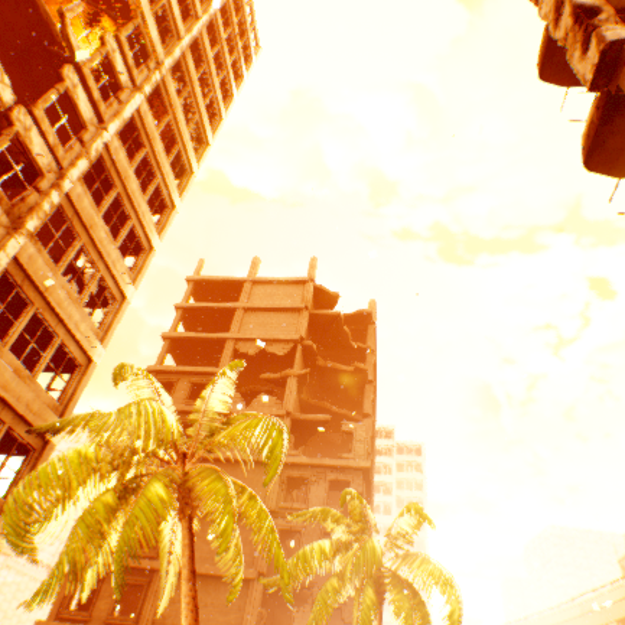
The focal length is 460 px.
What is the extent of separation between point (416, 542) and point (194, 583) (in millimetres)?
68394

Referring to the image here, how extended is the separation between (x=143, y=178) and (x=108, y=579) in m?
20.1

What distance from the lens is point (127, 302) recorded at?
58.2 ft

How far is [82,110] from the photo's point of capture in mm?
15404

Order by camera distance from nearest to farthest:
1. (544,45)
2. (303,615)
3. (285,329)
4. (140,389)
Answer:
(544,45), (140,389), (303,615), (285,329)

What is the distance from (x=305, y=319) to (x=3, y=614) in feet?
260

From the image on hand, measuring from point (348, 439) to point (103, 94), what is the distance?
27.6 m

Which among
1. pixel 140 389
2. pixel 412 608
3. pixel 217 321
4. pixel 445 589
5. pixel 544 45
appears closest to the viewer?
pixel 544 45

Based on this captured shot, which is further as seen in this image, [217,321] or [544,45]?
[217,321]

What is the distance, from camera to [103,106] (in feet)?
54.0

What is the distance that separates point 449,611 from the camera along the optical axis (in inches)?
519

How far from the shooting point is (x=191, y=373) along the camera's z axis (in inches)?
1257

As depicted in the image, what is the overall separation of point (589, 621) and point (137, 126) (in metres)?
66.6

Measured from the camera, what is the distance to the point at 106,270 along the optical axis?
16.6 meters

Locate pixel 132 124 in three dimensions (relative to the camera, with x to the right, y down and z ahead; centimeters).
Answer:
(-739, -761, 1943)

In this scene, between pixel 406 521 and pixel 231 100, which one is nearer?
pixel 406 521

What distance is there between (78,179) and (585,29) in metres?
14.3

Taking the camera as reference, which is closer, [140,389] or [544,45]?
[544,45]

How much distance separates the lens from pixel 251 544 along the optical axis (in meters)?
23.7

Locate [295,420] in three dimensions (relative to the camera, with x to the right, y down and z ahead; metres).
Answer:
(-1.11, 6.95, 28.96)

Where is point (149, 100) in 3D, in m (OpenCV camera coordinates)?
(-7.45, -9.61, 21.72)

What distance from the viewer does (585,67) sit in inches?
233

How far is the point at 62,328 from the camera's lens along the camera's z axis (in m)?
14.3
